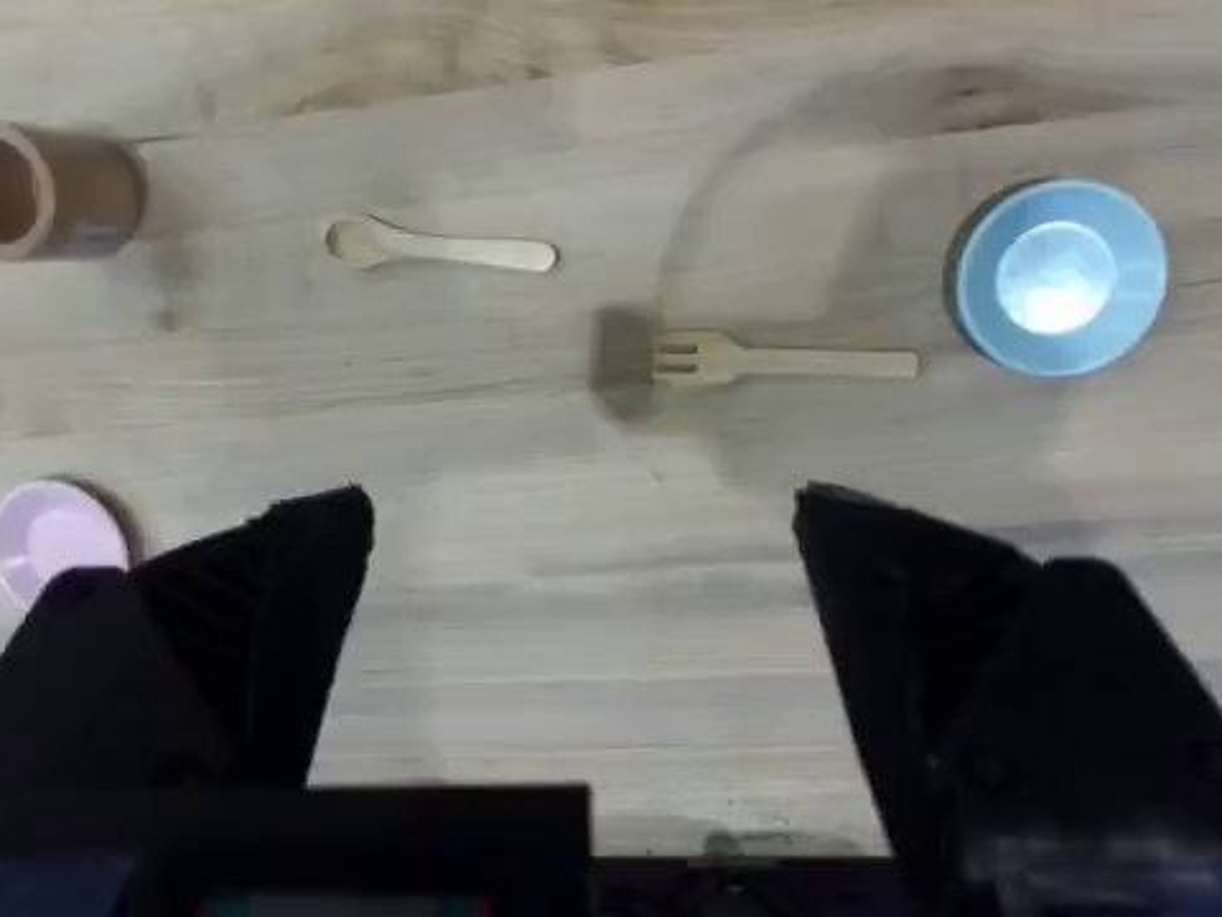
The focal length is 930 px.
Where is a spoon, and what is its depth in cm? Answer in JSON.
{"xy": [441, 245], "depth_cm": 42.4}
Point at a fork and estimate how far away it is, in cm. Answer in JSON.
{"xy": [782, 362], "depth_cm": 40.9}
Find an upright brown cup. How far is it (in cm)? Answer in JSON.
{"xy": [19, 189], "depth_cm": 42.7}
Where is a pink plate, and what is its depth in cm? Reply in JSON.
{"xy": [59, 538], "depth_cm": 49.0}
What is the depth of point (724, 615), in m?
0.44
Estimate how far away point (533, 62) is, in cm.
40.1
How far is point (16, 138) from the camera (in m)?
0.39
